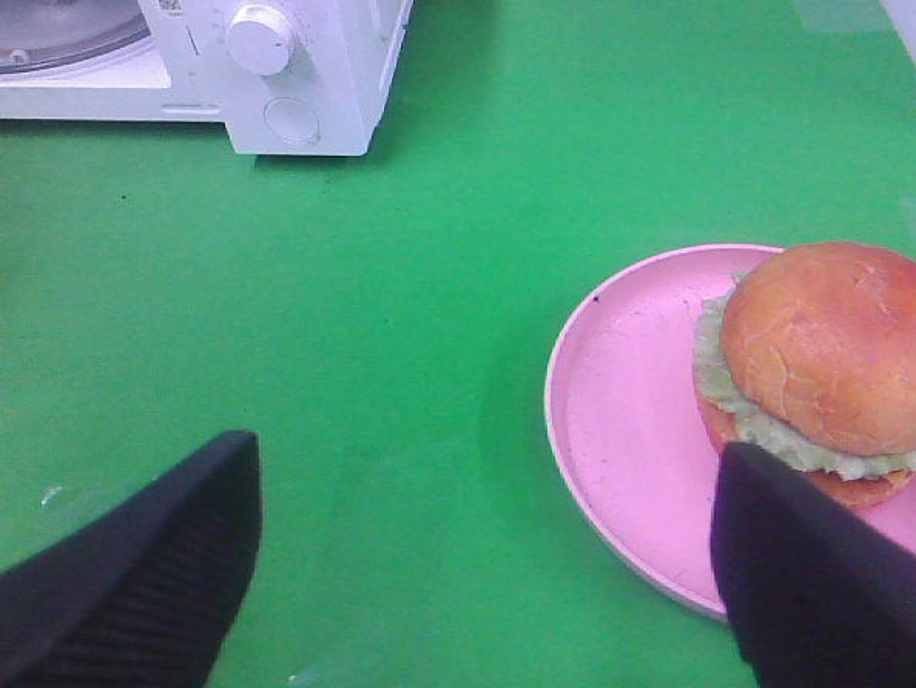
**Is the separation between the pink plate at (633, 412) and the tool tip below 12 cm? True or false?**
false

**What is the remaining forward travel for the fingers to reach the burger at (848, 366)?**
17.1 cm

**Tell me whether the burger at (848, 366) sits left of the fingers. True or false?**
false

